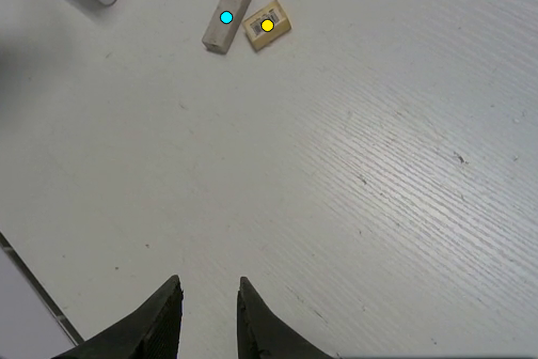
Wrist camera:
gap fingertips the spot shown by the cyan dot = 270 mm.
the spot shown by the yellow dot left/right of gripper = Right.
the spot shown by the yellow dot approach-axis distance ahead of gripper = 248 mm.
